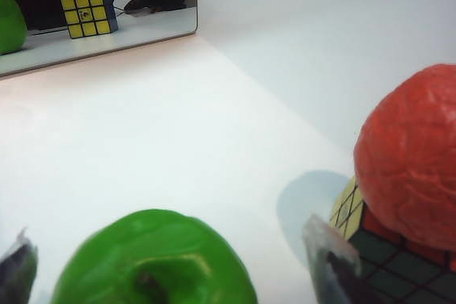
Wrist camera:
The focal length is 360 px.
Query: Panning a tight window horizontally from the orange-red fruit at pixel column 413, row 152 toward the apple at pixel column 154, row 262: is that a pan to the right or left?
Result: Left.
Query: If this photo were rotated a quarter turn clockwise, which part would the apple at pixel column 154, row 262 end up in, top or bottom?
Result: Top.
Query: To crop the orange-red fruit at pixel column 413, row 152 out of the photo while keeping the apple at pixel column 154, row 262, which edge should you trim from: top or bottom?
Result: Top.
